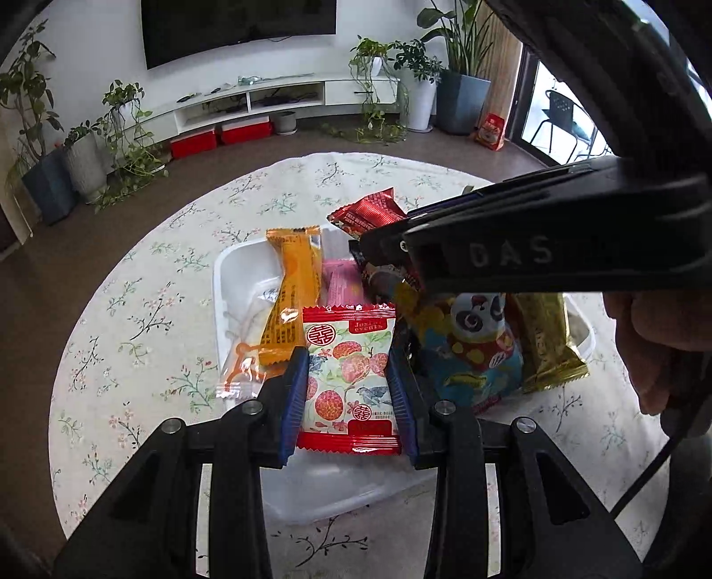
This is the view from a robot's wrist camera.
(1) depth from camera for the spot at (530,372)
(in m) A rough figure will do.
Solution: 0.14 m
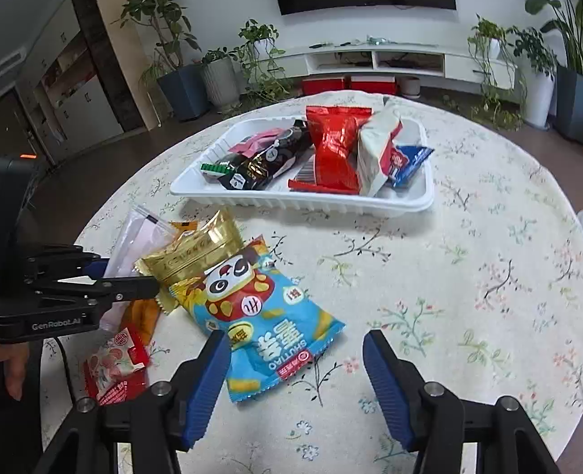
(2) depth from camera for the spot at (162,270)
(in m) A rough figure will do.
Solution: 0.20 m
